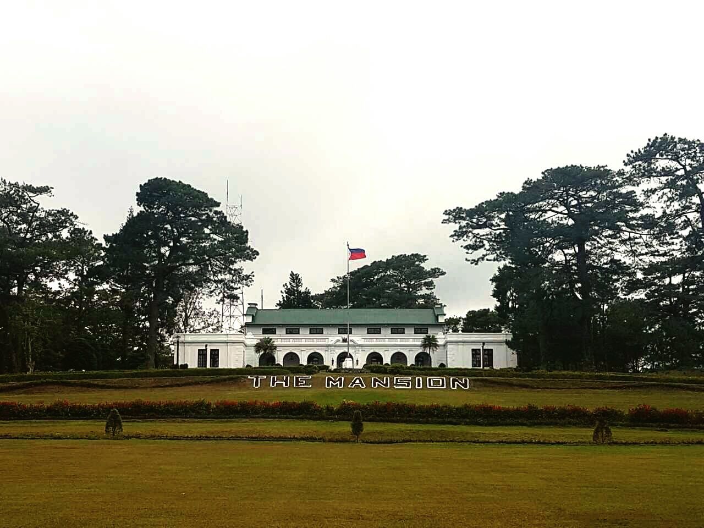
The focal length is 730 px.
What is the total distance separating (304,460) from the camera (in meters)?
15.5

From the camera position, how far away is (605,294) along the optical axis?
174 feet

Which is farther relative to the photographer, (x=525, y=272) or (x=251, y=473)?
(x=525, y=272)

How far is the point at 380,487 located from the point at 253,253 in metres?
49.1

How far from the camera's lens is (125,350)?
57.6 meters

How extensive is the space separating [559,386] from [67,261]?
36.1 m

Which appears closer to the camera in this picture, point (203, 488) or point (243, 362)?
point (203, 488)

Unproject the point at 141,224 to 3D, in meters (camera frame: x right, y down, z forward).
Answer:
(-16.59, -3.15, 57.66)

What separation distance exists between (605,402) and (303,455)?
21247mm

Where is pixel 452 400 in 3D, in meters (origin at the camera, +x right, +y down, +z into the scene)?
(4.57, 6.22, 33.25)

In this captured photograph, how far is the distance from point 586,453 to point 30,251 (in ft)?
139

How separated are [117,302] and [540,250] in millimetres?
32959

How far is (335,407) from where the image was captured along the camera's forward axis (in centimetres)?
3014

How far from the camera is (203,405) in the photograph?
29.0 metres

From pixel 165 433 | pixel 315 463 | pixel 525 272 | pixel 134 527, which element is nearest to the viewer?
pixel 134 527

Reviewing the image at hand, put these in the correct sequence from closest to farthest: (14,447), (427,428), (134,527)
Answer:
(134,527) → (14,447) → (427,428)

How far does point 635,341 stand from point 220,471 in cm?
3985

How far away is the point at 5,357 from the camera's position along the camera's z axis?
51938 mm

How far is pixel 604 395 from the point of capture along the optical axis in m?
36.2

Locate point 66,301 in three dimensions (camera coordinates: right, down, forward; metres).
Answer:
(-22.45, 2.97, 57.53)

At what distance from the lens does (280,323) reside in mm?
63500

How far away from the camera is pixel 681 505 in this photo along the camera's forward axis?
10.4m

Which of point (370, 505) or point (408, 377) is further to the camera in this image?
point (408, 377)
